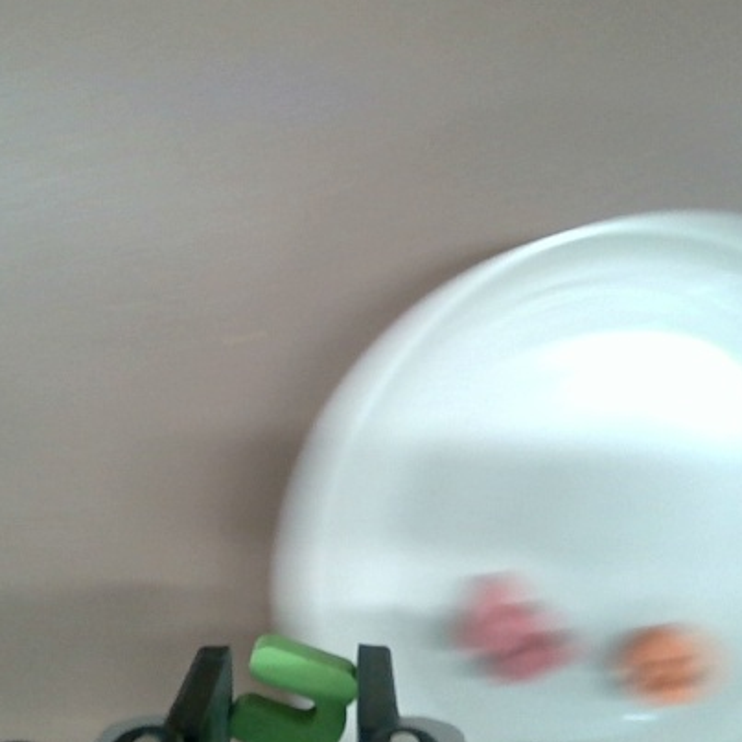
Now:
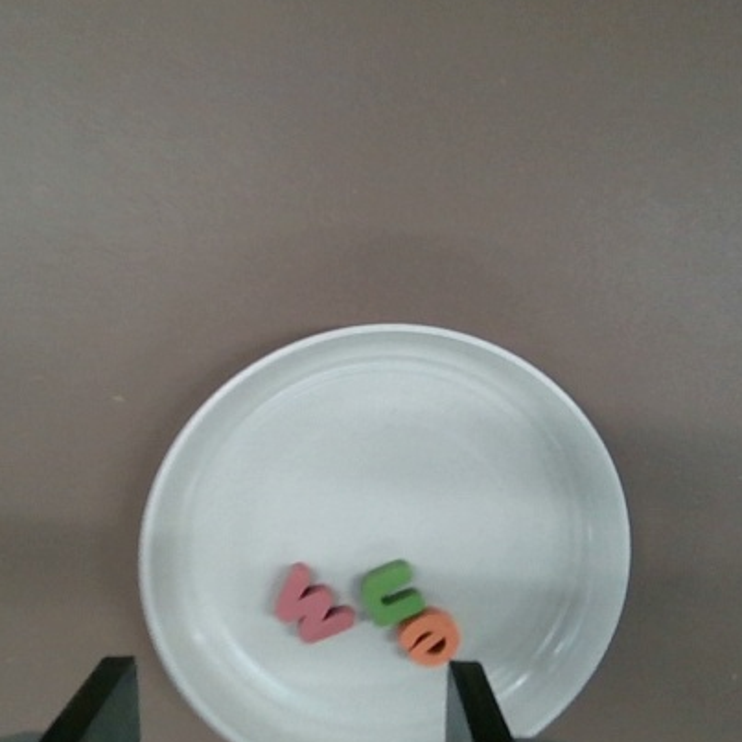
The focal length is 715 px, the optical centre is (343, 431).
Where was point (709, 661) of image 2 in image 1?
out of view
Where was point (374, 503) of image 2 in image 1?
[598, 483]
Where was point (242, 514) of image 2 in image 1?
[420, 502]
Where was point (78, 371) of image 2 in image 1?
[182, 299]
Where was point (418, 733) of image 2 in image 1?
out of view
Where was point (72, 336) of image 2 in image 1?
[175, 248]
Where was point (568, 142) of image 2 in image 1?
out of view
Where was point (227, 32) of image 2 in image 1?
out of view
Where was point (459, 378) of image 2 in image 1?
[724, 301]
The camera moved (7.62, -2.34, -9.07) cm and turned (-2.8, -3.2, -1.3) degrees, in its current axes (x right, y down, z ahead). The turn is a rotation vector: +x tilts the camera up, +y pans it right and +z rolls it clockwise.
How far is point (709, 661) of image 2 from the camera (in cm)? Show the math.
In image 1: out of view, so can't triangulate
Estimated depth ≈ 32.9 cm
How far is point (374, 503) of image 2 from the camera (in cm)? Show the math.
In image 1: (598, 483)
Lens distortion: small
Corrected for the turn = (598, 483) rotated by (2.8, 3.2, 1.3) degrees = (642, 455)
Parallax in x = 642 − 374 = 268 px
Pixels from centre = 642 − 343 = 299 px
Depth = (focal length × move right − pixels from centre × move ahead) / parallax = (715 × 7.62 − 299 × (-9.07)) / 268 = (5448.3 − (-2711.93)) / 268 = 8160.23 / 268 = 30.4 cm
